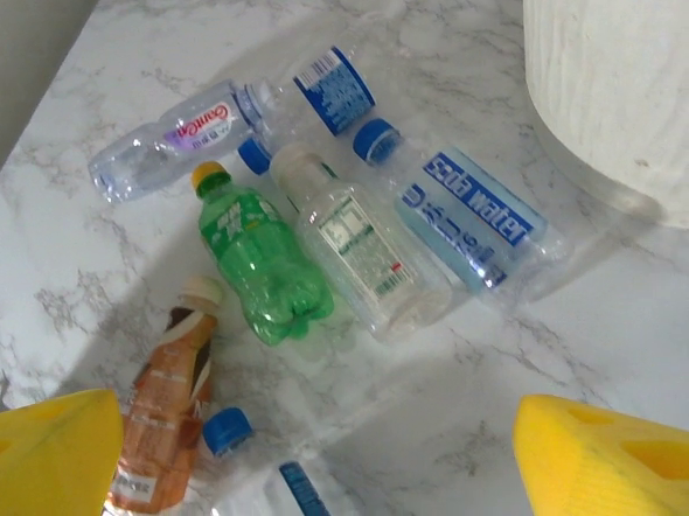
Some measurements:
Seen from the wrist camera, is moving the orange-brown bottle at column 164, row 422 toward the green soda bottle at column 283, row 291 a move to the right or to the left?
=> Right
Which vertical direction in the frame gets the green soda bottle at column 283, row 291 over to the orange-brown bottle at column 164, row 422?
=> Down
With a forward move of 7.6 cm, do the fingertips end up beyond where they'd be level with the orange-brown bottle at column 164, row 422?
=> No
